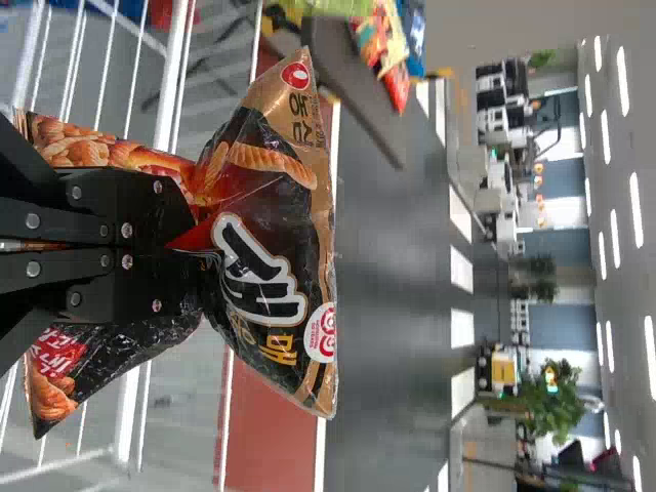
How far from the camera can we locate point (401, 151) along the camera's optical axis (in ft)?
5.024

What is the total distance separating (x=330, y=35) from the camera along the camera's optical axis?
3.484 feet

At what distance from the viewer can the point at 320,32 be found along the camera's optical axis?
101.4cm

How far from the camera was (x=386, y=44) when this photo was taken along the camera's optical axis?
125.0cm

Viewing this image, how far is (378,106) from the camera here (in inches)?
52.87

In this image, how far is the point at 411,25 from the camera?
1519 mm

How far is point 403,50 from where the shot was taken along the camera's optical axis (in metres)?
1.346

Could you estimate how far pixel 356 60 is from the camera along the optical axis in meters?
1.193

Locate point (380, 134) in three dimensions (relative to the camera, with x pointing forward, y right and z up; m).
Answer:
(1.356, 0.162, 0.366)

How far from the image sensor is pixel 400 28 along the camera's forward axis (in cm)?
132.5
